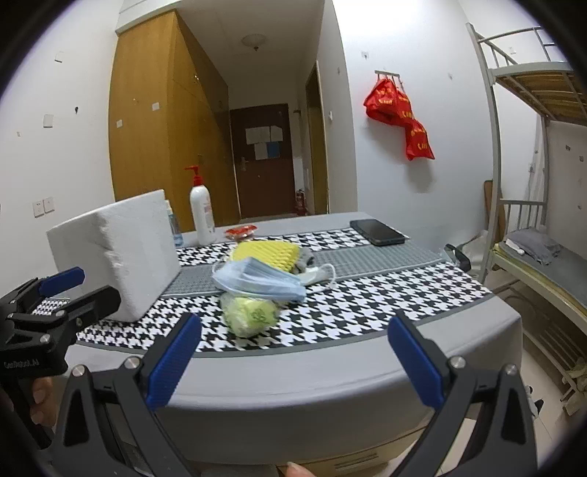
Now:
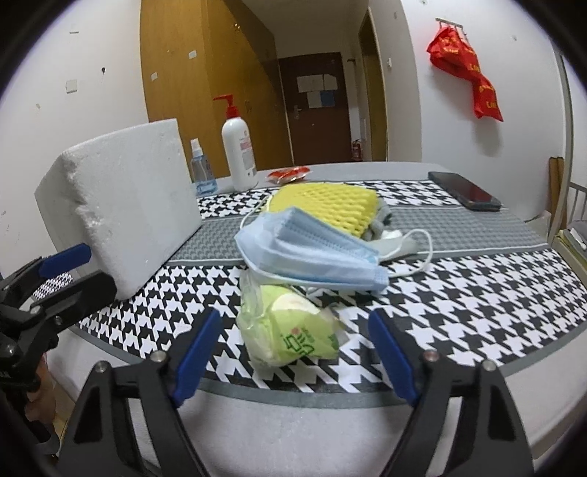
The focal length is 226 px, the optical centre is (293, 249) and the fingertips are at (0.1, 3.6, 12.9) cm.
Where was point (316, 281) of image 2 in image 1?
[264, 294]
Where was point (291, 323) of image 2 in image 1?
[254, 306]
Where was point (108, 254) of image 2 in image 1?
[126, 287]
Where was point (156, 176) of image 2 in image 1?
[152, 233]
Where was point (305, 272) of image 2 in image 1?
[258, 289]
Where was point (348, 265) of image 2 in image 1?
[280, 285]
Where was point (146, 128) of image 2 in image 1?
[146, 198]
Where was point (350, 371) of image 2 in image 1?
[287, 337]
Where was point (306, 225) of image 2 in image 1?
[258, 266]
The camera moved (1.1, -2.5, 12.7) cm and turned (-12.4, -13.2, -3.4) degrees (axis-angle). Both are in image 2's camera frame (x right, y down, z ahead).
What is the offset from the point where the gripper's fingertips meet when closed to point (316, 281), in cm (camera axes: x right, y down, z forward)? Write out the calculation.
In image 1: (264, 294)
Lens distortion: small
Without the rotation = (264, 294) rotated by (12.4, 13.2, 3.4) degrees = (315, 244)
Disparity in y = 244 - 281 = -37 px
Pixels from centre = 244 - 249 = -5 px
Depth = (focal length * move down - pixels from centre * move ahead) / disparity = (226 * (-2.5) - (-5) * 12.7) / (-37) = (-565 - (-63.5)) / (-37) = -501.5 / (-37) = 13.6 cm
Right of the camera = (x - centre x) * depth / focal length = (316 - 293) * 13.6 / 226 = 1.4 cm
Down from the camera = (y - centre y) * depth / focal length = (281 - 249) * 13.6 / 226 = 1.9 cm
From the fingertips = (right, down, depth) - fingertips = (1.4, 1.9, 13.6) - (0.1, 3.6, 12.9) = (1.3, -1.7, 0.7) cm
If I closed now, would that point be between the fingertips? maybe
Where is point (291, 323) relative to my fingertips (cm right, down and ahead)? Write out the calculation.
In image 1: (254, 306)
Lens distortion: small
Without the rotation = (254, 306) rotated by (12.4, 13.2, 3.4) degrees = (305, 255)
Disparity in y = 255 - 323 = -68 px
Pixels from centre = 255 - 249 = 6 px
Depth = (focal length * move down - pixels from centre * move ahead) / disparity = (226 * (-2.5) - 6 * 12.7) / (-68) = (-565 - 76.2) / (-68) = -641.2 / (-68) = 9.4 cm
Right of the camera = (x - centre x) * depth / focal length = (291 - 293) * 9.4 / 226 = -0.1 cm
Down from the camera = (y - centre y) * depth / focal length = (323 - 249) * 9.4 / 226 = 3.1 cm
From the fingertips = (right, down, depth) - fingertips = (-0.1, 3.1, 9.4) - (0.1, 3.6, 12.9) = (-0.2, -0.5, -3.5) cm
If I closed now, would that point be between the fingertips? maybe
